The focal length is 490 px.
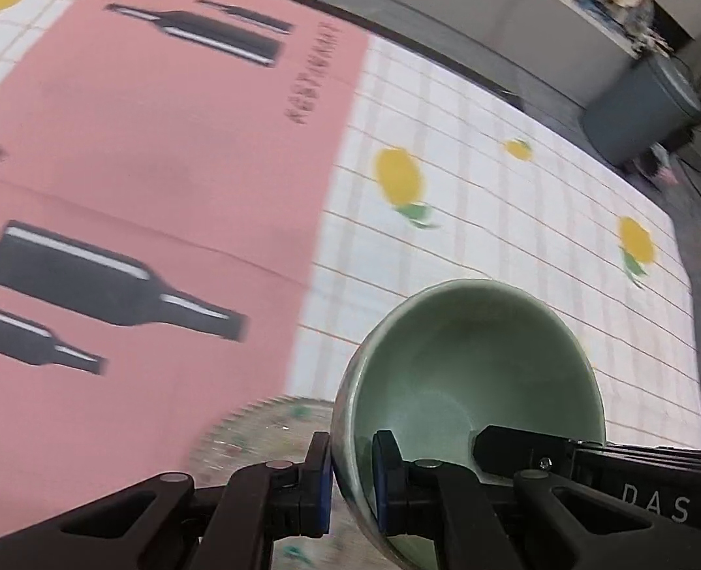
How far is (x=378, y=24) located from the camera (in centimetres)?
124.7

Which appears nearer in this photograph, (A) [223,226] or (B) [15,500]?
(B) [15,500]

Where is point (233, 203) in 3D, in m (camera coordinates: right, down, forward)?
(-0.082, -0.058, 0.335)

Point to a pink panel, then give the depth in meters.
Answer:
(148,166), 0.318 meters

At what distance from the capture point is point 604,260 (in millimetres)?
504

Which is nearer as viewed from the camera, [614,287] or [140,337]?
[140,337]

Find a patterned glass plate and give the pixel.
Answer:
(259, 434)

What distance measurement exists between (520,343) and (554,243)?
0.346m

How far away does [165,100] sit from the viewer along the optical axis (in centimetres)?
34.6

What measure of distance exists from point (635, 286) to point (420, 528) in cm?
53.6

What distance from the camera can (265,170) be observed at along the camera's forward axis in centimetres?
35.7

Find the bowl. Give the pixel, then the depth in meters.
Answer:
(461, 375), 0.175 meters

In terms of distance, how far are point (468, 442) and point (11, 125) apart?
1.194 feet

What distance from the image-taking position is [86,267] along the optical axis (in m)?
0.272

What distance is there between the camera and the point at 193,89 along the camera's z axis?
36.2 cm

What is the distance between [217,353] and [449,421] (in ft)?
0.531

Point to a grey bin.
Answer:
(644, 108)

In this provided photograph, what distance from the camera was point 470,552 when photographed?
64 mm

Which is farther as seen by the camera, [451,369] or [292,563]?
[292,563]

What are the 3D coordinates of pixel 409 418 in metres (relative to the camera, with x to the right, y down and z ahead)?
(0.021, 0.048, 0.171)

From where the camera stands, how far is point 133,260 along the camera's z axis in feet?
0.942
